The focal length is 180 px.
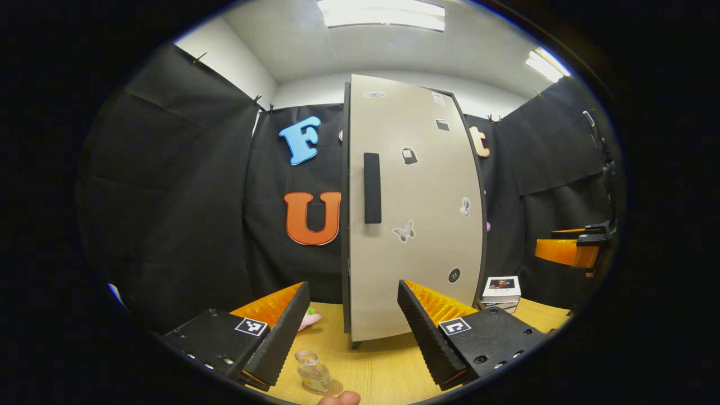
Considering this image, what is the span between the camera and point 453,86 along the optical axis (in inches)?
52.25

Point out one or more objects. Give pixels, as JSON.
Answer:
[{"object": "cabinet door", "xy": [413, 214]}, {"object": "bottle", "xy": [313, 373]}]

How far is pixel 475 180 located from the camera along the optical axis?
1.348 feet

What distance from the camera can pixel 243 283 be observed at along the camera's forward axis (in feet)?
2.363

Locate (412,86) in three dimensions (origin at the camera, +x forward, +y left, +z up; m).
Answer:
(0.445, -0.175, 0.424)

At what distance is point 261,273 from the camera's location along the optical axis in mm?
813

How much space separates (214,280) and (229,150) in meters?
0.741

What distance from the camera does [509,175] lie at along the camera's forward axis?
0.895 meters

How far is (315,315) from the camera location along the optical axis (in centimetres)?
50.1

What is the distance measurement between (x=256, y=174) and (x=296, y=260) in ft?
1.847

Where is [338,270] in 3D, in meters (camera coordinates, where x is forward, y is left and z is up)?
(0.790, 0.087, -0.359)

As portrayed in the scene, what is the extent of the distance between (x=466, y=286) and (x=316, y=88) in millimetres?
2099

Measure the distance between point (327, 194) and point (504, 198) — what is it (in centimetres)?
109.0

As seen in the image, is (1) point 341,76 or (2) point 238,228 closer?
(2) point 238,228

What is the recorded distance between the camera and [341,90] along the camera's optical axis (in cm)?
146.7

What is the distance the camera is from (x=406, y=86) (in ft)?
1.444

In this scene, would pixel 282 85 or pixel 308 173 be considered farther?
pixel 282 85

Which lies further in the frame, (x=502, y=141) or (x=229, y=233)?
(x=502, y=141)
